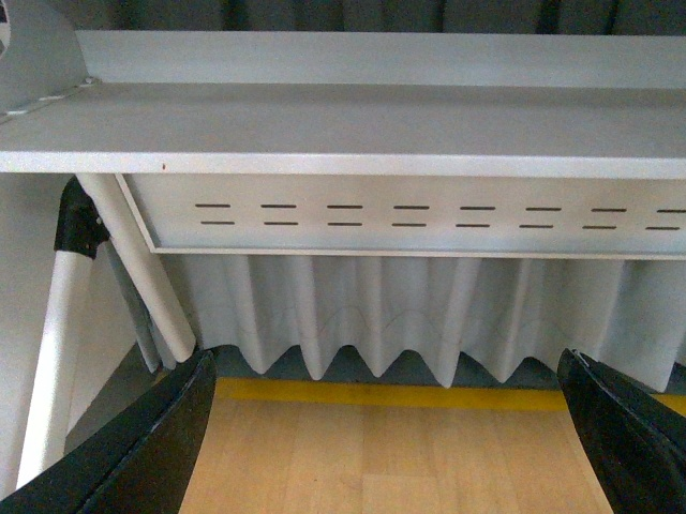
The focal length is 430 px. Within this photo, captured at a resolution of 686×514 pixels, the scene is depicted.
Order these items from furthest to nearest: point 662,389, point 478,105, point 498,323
point 498,323, point 662,389, point 478,105

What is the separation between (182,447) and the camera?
83 millimetres

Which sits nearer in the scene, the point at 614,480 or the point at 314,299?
the point at 614,480

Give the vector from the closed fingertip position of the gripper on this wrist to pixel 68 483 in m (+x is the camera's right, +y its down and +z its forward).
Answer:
(-0.049, 0.011, -0.040)

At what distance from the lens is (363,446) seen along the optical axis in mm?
727

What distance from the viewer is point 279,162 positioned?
362 millimetres

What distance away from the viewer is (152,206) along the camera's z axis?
1.806 feet

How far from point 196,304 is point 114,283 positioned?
13.4 centimetres

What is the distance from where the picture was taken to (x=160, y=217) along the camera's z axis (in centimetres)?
56.2

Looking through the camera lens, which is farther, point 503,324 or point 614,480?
point 503,324

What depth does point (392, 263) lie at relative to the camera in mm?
716

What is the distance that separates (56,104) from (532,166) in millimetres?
500

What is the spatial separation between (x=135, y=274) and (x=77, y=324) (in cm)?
11.7

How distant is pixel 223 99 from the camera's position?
1.668 feet

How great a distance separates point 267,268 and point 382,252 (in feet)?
0.779

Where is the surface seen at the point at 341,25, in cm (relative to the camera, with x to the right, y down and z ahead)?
(-0.2, -30.5, 54.3)

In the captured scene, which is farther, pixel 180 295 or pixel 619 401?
pixel 180 295

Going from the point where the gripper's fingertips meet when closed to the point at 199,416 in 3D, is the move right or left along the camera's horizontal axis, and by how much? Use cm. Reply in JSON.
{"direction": "left", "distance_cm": 3.9}

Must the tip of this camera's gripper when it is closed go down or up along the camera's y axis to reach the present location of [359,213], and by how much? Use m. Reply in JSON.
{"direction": "up", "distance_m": 0.086}

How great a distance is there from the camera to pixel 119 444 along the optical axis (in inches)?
2.70

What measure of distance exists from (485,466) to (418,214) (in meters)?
0.437

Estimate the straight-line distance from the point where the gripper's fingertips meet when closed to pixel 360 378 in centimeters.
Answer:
77.9

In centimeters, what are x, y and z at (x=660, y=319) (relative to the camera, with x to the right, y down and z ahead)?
(50.3, 8.9, 67.0)

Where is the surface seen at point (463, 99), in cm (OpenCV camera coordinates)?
(14.6, -19.9, 51.5)

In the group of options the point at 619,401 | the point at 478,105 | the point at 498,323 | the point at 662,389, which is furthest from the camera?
the point at 498,323

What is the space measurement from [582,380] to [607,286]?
67.8 cm

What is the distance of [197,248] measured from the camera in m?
0.585
